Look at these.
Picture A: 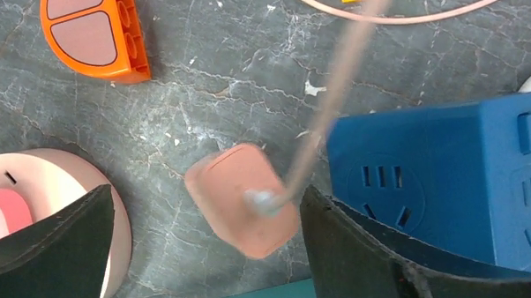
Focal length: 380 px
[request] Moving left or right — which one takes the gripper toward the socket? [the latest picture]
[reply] left
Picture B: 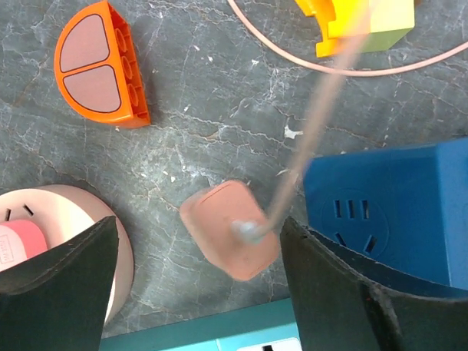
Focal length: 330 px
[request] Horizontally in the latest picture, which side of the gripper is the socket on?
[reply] left
